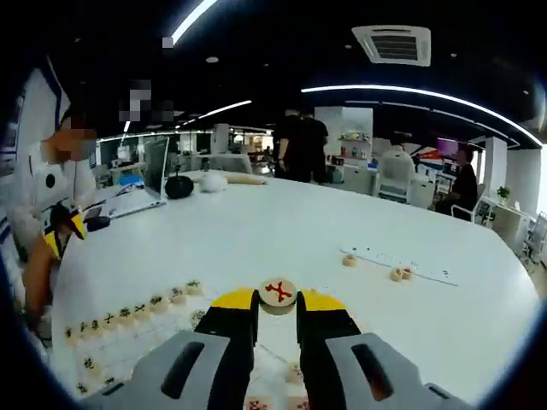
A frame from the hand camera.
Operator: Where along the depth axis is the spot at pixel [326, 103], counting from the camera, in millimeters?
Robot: 4426 millimeters
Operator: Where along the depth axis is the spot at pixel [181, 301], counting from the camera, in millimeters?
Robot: 204 millimeters
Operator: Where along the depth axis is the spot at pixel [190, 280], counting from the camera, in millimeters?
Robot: 254 millimeters
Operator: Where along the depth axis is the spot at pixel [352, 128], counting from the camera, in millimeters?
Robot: 3475 millimeters
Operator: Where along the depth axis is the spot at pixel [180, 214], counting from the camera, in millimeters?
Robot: 526 millimeters
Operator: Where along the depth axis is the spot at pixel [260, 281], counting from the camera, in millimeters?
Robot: 270 millimeters
